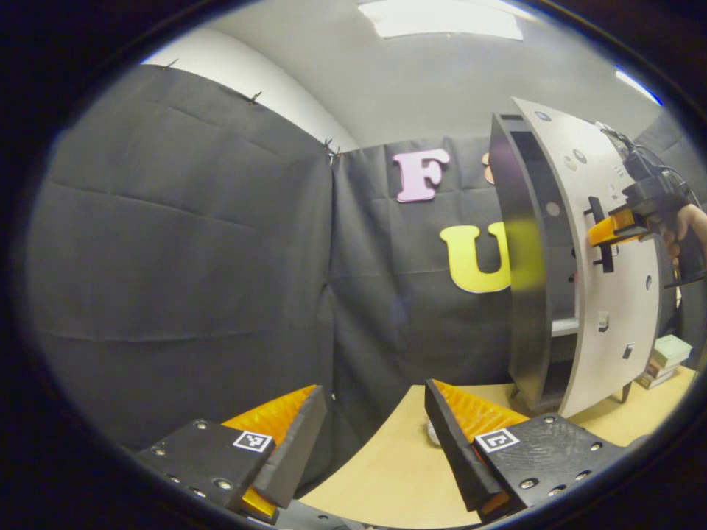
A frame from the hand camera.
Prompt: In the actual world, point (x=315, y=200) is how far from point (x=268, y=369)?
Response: About 88.6 cm

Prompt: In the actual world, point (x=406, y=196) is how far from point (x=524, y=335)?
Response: About 85.0 cm

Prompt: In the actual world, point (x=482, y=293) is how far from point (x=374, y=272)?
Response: About 46.1 cm

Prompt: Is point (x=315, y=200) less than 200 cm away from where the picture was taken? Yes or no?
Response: Yes

